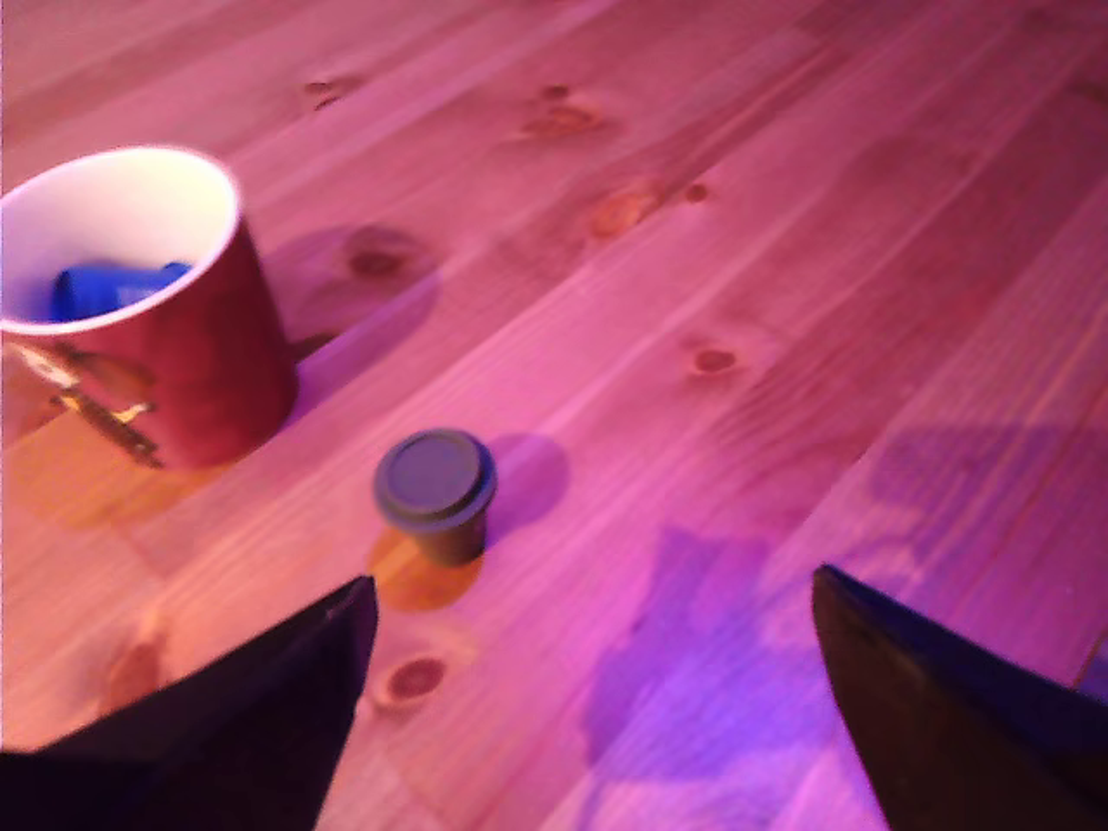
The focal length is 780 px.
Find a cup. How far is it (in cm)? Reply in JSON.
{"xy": [182, 373], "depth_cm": 23.8}
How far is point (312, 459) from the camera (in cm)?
28.0
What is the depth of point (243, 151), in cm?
39.4
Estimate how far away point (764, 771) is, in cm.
21.3
